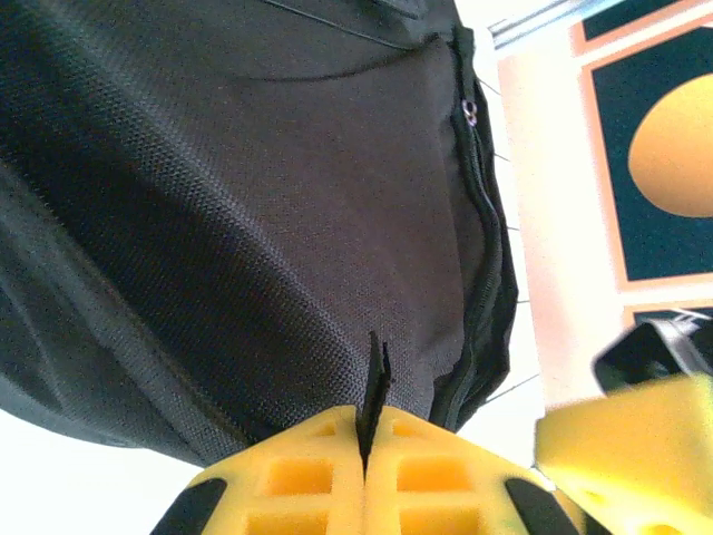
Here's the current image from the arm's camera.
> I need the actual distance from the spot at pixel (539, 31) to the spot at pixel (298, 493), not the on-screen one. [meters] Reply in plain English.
Looks like 0.770 meters.
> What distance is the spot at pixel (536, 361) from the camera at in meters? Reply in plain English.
Estimated at 0.599 meters.
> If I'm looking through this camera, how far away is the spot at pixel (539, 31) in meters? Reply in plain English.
Around 0.663 meters.
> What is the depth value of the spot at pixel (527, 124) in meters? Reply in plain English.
0.685 meters or so.
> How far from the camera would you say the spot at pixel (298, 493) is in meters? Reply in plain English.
Depth: 0.073 meters.
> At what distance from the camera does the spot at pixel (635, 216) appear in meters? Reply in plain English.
0.597 meters from the camera.
